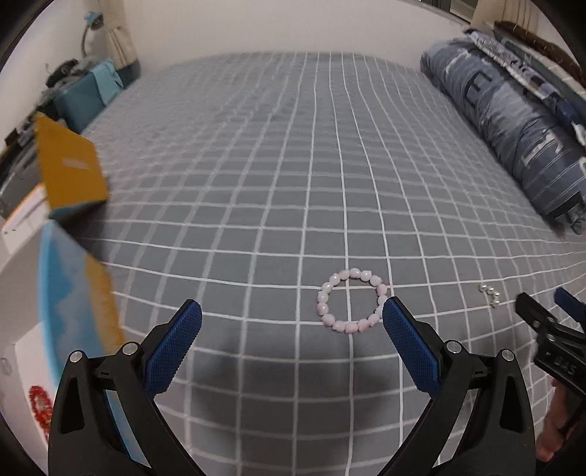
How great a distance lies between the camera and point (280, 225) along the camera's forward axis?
10.61 inches

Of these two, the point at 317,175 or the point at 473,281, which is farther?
the point at 317,175

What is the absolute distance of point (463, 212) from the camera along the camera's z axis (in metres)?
0.291

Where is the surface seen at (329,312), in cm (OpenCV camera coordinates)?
(3.6, 6.9, 20.5)

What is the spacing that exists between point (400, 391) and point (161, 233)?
32.6cm

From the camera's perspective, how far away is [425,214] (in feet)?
0.936

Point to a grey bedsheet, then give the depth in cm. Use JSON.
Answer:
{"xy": [293, 182], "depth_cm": 31.8}

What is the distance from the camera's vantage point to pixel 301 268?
9.20 inches

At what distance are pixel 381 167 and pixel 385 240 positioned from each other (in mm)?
164

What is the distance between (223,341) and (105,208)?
1.032 ft

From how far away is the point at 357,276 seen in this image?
224mm

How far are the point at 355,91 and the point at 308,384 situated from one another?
2.428 feet

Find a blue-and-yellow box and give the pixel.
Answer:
(78, 293)

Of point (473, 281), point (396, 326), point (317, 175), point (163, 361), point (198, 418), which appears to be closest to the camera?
point (163, 361)

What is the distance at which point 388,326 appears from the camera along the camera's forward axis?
0.327ft

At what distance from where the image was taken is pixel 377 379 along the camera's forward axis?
16.7cm

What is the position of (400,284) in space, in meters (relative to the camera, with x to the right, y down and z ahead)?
(0.119, 0.048, 0.221)

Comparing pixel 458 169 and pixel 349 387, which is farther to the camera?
pixel 458 169

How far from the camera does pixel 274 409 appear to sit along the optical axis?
0.154m

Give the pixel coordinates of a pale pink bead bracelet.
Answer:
(351, 300)
